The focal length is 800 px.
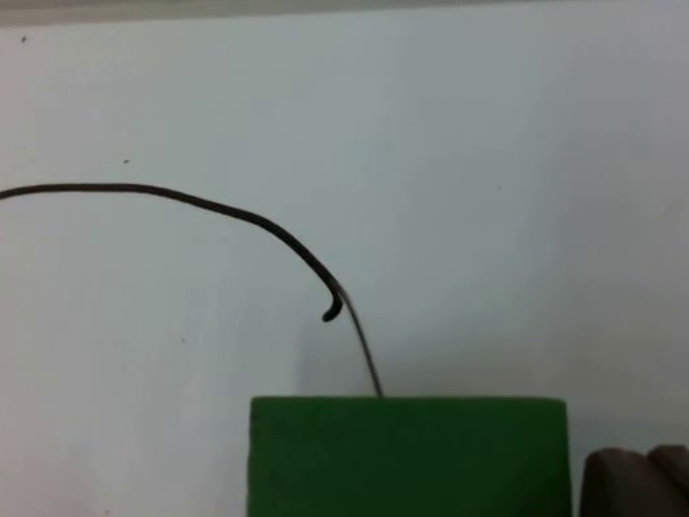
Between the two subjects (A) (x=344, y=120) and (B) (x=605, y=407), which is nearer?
(B) (x=605, y=407)

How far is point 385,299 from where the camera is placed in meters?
0.185

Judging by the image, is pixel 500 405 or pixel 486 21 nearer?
pixel 500 405

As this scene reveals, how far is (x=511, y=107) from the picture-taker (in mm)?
192

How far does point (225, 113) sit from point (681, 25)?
4.32 inches

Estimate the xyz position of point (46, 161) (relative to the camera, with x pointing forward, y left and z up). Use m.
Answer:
(0.213, 0.078, 0.025)

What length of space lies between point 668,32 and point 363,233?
8.3cm

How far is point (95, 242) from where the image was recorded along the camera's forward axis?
0.204 metres

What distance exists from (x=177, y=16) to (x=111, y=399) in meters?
0.102

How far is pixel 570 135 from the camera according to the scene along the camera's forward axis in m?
0.187

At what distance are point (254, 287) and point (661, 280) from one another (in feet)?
0.299

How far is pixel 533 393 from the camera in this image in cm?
17.3

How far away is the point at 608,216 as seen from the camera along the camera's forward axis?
0.181 m

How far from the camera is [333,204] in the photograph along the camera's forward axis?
19.4cm

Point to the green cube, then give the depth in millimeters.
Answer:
[407,488], 109 millimeters

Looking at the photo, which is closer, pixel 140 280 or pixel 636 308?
pixel 636 308

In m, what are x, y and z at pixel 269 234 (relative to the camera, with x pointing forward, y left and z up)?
(0.195, 0.018, 0.006)

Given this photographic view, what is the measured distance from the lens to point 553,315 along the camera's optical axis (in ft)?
0.581
